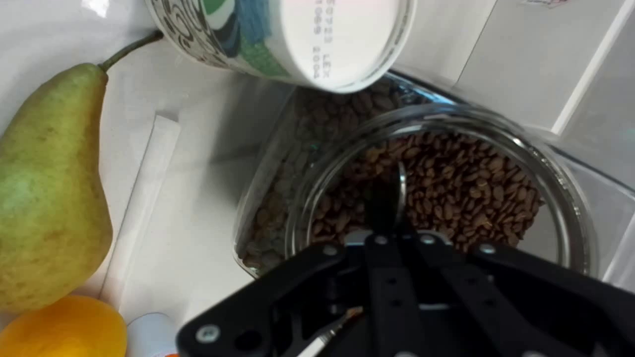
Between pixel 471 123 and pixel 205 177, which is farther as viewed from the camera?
pixel 205 177

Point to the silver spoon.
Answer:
(401,189)

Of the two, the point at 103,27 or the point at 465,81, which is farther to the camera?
the point at 465,81

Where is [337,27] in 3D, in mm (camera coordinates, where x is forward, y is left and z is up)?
(130, -6, 55)

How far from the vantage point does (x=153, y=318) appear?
10.21 inches

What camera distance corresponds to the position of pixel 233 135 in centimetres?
24.4

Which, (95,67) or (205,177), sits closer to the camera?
(95,67)

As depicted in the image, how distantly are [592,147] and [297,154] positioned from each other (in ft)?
0.805

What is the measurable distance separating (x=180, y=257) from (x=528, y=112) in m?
0.307

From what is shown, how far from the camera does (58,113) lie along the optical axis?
15.9 cm

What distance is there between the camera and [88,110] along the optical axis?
0.167m

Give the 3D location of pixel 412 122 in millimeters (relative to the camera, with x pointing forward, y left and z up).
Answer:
(153, -39, 24)

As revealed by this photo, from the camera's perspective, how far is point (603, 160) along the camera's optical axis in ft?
0.920

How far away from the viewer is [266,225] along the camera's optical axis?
0.200m

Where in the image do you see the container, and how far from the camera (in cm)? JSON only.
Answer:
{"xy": [574, 222], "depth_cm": 15.0}

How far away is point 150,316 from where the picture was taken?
0.856ft

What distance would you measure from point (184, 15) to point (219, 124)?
3.30 inches

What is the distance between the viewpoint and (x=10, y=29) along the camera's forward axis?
0.519 feet

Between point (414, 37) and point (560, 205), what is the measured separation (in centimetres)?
19.8
